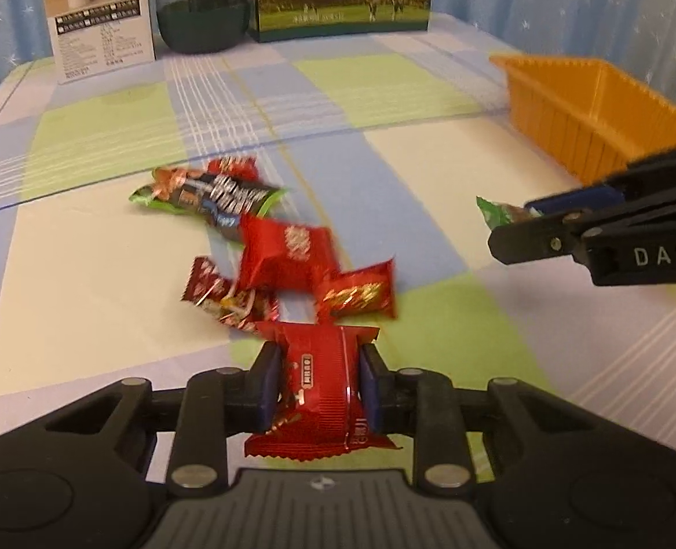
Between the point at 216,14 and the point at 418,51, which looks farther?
the point at 418,51

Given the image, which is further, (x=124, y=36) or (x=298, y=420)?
(x=124, y=36)

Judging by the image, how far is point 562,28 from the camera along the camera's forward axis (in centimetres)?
76.0

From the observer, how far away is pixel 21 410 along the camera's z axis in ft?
0.561

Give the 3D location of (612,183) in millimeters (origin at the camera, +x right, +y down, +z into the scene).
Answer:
(140, -44, 185)

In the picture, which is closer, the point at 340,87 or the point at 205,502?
the point at 205,502

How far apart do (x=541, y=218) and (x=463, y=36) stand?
0.587 m

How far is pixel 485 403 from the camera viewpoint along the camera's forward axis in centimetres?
9.5

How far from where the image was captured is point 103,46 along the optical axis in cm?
42.7

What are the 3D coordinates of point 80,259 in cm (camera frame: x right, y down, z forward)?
(-16.4, -0.7, 24.2)

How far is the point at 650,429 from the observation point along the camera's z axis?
7.23 inches

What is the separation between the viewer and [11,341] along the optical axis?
197mm

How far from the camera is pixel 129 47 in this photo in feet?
1.458

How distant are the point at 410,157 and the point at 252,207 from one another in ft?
0.499

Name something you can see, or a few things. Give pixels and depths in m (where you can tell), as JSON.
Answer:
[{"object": "orange bin", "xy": [594, 118]}, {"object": "small white box", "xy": [98, 3], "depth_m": 0.386}, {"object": "large red packet", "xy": [285, 253], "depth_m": 0.218}, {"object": "dark red candy", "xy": [223, 294], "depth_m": 0.205}, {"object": "dark glass jar", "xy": [203, 3]}, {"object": "small red candy", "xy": [362, 291], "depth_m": 0.225}]

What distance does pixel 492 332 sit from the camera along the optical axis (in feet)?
0.748

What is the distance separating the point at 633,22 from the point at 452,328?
3.658 ft

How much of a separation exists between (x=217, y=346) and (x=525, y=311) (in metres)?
0.174
